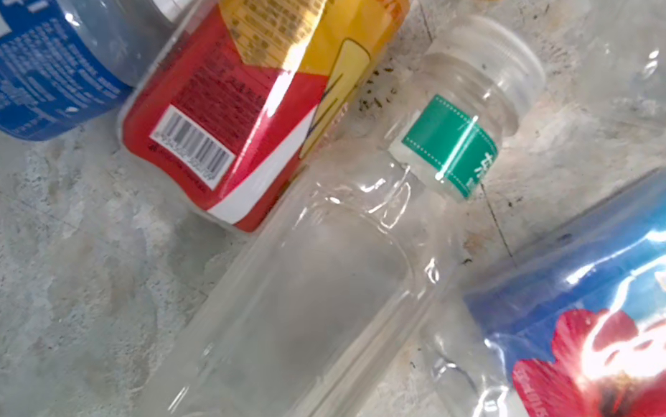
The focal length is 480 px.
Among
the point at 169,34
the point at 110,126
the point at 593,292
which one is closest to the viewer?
the point at 593,292

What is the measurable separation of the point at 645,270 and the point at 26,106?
198 mm

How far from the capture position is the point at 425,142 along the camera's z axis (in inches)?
5.89

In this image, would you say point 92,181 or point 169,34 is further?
point 92,181

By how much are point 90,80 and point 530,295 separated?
15.5 centimetres

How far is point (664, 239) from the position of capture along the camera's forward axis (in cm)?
13.7

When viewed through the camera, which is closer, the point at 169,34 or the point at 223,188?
the point at 223,188

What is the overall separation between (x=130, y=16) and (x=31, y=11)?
0.093 ft

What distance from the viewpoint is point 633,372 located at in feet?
0.45

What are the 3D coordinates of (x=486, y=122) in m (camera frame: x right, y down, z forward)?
(0.049, -0.026, 0.152)

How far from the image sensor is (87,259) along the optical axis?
215 millimetres

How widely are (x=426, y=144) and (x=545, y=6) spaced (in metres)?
0.08

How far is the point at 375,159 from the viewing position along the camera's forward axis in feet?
0.50

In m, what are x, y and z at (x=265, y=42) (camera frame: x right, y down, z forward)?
(-0.020, -0.045, 0.140)

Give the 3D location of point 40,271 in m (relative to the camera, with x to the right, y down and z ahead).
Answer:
(-0.130, 0.026, 0.218)

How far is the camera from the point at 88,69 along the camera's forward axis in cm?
15.7

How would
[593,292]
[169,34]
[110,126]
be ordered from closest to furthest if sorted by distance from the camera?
1. [593,292]
2. [169,34]
3. [110,126]

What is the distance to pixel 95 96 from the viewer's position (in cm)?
16.7

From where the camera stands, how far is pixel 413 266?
5.98 inches

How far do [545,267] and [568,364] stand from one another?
0.03 meters

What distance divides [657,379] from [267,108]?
0.432ft

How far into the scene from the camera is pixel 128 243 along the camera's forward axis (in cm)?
21.2
